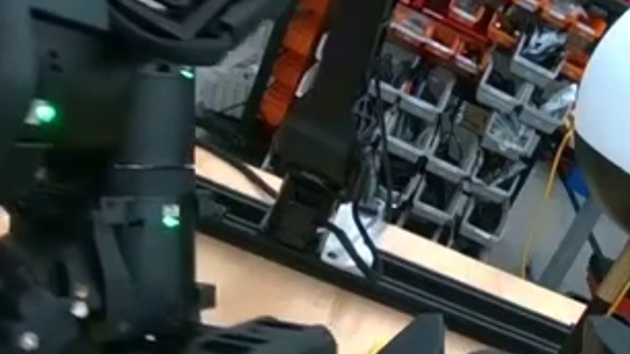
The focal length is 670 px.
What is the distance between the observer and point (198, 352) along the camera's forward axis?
0.792 feet

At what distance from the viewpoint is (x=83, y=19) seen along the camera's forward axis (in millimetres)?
218

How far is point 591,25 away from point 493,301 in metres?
1.640

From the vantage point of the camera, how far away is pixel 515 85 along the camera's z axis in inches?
84.14

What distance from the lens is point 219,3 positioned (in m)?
0.243

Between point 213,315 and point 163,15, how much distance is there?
1.146 ft

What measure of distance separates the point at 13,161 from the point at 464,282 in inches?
22.15

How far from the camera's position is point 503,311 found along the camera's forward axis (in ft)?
2.201

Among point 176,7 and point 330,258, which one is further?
point 330,258

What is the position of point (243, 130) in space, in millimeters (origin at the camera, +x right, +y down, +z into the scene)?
(-265, -181, 2793)

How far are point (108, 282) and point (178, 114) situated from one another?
0.068 m

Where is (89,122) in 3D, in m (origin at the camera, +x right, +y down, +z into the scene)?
(-0.069, -0.016, 0.228)

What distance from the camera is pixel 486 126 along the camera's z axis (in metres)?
2.184

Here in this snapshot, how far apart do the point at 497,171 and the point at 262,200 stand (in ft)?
5.477

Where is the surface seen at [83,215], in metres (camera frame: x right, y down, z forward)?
(-0.078, 0.014, 0.249)

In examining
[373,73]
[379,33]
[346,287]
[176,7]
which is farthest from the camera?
[346,287]

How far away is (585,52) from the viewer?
2.064 m

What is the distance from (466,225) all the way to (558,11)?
770 millimetres

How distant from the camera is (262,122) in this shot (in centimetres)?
275.1

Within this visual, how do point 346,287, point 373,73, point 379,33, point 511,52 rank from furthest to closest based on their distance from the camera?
point 511,52 → point 346,287 → point 373,73 → point 379,33

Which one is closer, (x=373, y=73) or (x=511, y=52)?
(x=373, y=73)

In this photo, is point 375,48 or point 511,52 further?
point 511,52

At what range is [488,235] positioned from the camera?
2247mm
